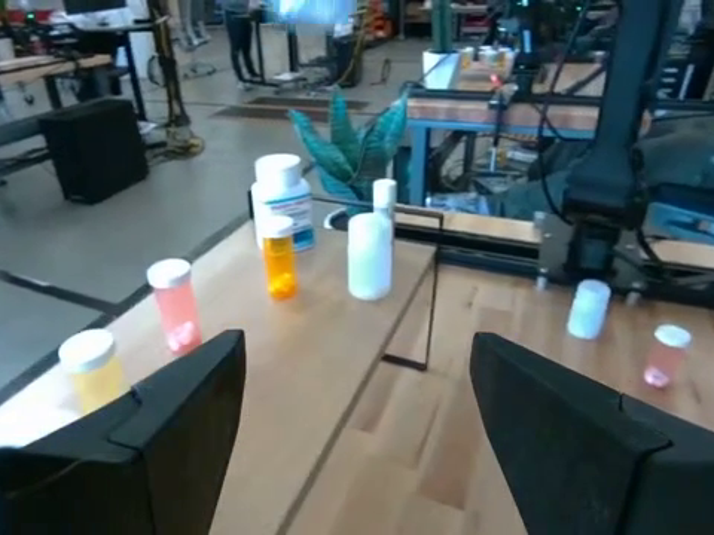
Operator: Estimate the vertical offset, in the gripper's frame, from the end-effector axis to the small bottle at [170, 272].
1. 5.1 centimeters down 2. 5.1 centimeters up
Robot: 1
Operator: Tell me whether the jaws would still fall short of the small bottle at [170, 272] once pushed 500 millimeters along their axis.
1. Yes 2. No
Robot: 2
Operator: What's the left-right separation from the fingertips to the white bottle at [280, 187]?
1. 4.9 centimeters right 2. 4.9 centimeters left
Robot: 2
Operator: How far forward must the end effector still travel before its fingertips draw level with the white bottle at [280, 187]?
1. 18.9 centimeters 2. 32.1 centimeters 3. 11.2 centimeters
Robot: 2
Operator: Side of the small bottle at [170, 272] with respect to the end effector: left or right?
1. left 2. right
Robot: 1
